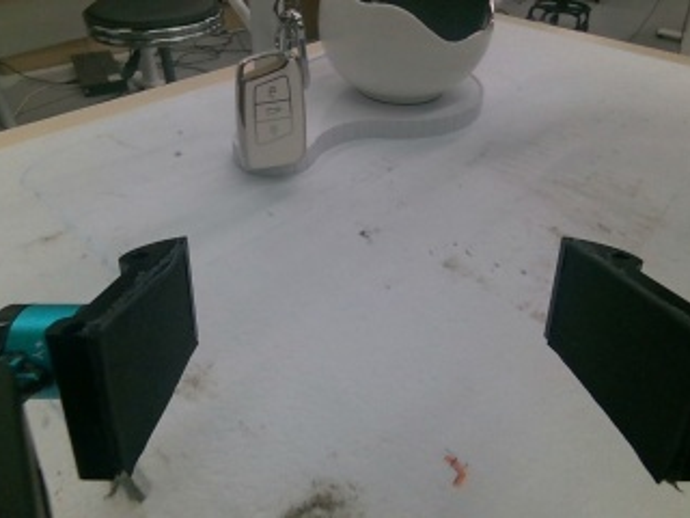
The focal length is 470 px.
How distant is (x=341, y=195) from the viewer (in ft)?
0.984

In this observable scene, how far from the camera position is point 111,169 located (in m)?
0.312

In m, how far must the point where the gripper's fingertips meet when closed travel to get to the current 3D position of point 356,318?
0.111

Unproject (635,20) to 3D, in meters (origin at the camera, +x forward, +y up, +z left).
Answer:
(2.329, 1.172, -1.424)

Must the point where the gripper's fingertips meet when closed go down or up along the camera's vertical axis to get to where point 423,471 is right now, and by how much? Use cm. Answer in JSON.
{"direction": "down", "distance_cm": 6.9}

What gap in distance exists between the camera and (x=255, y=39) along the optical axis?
0.278m

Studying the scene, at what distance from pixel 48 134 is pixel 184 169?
12.4cm

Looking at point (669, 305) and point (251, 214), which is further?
point (251, 214)

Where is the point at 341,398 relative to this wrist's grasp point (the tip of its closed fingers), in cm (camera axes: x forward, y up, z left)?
(7.6, -4.9, 0.7)

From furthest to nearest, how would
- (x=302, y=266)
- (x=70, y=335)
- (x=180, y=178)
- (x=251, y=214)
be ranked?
(x=180, y=178) → (x=251, y=214) → (x=302, y=266) → (x=70, y=335)

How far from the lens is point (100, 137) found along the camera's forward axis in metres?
0.346

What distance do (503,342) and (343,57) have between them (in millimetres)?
242

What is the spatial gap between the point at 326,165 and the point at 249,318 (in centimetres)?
14.8

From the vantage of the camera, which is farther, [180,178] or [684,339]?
[180,178]

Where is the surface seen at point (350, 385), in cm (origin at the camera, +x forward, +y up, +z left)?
(19.4, -5.2, -0.2)

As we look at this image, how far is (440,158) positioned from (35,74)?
2.364 meters

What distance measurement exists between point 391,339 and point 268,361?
0.056 metres

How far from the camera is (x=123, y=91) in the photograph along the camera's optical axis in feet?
6.406

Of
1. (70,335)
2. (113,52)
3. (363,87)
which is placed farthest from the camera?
(113,52)

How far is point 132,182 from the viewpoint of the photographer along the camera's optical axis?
0.301 meters

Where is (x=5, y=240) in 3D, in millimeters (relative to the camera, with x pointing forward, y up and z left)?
(252, 10, 188)

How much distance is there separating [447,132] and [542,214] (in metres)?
0.114

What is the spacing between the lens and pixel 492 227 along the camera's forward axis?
0.282 m

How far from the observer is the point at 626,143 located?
377 mm

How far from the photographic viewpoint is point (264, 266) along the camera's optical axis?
246 mm

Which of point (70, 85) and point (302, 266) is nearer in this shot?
point (302, 266)

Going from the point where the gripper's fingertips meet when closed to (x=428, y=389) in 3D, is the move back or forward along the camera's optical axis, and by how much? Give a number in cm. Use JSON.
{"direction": "forward", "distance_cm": 8.1}
